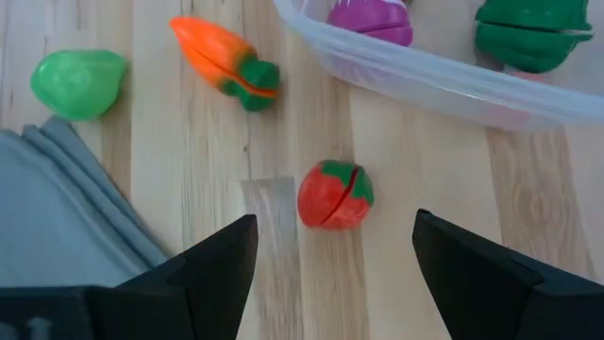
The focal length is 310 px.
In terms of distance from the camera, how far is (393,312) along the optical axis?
0.20m

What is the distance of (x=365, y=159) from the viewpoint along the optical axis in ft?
0.70

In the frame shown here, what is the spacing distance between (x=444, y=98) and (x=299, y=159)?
101 mm

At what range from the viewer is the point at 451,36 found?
21.3 centimetres

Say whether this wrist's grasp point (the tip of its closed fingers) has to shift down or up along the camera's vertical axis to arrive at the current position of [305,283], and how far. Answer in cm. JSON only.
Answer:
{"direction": "down", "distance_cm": 5.6}

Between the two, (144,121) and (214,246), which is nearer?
(214,246)

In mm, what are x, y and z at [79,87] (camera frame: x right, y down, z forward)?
(-160, -61, 215)

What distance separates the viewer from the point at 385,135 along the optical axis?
212 millimetres

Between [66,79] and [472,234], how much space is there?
10.29 inches

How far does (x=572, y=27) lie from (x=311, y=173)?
160 millimetres

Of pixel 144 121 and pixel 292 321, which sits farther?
pixel 144 121

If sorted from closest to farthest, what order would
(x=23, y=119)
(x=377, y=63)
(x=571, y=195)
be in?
(x=377, y=63) → (x=571, y=195) → (x=23, y=119)

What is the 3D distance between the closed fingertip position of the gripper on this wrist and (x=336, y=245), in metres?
0.10

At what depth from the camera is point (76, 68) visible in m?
0.21

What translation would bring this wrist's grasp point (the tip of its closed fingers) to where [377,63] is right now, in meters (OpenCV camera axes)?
(0.026, -0.075, 0.045)

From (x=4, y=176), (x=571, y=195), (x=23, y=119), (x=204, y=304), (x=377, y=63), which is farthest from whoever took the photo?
(x=23, y=119)

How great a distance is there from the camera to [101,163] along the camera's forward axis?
0.806 ft

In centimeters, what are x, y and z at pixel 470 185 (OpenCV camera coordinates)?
(10.8, 0.8, 19.9)

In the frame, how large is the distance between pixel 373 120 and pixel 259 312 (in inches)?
6.12

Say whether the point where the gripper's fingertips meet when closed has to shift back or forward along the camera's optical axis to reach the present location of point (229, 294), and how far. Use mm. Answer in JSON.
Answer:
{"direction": "back", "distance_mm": 30}

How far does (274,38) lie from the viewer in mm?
235

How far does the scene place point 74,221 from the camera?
0.22 m

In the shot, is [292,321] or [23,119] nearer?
[292,321]

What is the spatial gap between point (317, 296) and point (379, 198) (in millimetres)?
78

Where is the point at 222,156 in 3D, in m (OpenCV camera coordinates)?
(-0.062, -0.013, 0.230)

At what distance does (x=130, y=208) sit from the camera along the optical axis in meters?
0.23
